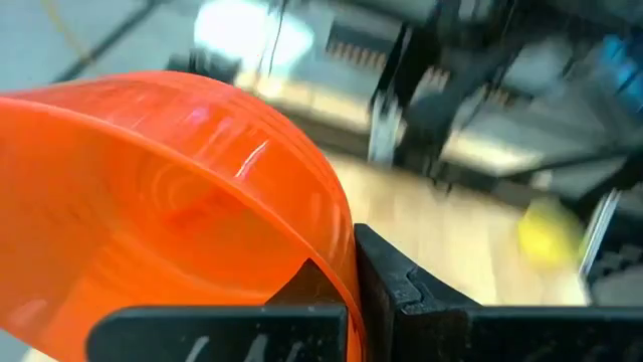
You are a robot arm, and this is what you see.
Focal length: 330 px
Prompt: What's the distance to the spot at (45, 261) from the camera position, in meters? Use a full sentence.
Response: The spot at (45, 261) sits 0.113 m from the camera.

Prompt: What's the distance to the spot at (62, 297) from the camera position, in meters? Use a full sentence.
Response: The spot at (62, 297) sits 0.117 m from the camera.

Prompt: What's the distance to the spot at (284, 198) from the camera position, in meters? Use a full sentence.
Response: The spot at (284, 198) sits 0.078 m from the camera.

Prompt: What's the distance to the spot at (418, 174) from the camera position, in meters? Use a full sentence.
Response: The spot at (418, 174) sits 0.658 m from the camera.

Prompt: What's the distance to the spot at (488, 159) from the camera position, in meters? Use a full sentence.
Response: The spot at (488, 159) sits 0.727 m from the camera.

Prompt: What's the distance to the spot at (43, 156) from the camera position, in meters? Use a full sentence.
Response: The spot at (43, 156) sits 0.100 m from the camera.

